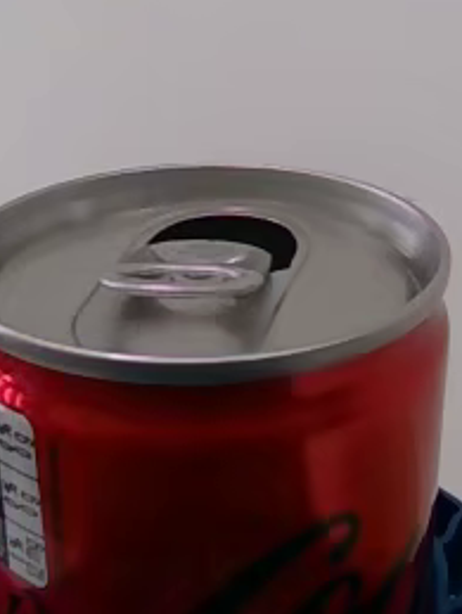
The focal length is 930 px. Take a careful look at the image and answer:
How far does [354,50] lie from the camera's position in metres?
0.32

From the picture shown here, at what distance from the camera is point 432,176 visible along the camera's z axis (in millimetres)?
318

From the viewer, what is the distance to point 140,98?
0.36 meters

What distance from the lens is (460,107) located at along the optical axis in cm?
30.7

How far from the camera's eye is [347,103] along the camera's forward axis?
1.070ft

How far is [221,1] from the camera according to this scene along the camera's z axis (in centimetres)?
33.7

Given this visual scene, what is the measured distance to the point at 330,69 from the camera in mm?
326

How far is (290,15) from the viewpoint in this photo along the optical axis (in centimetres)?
32.6

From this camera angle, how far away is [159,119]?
1.193 feet
